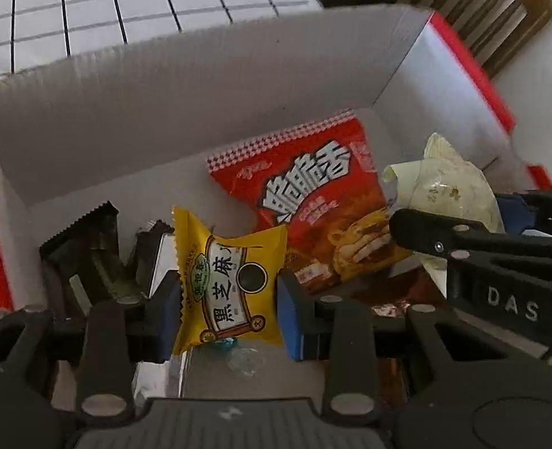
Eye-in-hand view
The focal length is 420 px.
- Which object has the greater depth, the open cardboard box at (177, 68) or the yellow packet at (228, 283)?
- That would be the open cardboard box.
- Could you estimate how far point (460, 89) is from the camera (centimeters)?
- Estimated at 24.7 centimeters.
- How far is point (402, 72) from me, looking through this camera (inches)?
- The camera is 11.5 inches from point (402, 72).
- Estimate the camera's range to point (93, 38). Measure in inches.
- Point (93, 38) sits about 11.6 inches away.
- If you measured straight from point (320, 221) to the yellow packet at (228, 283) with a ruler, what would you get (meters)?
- About 0.108 meters.
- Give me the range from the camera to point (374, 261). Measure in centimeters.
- About 23.9 centimeters.
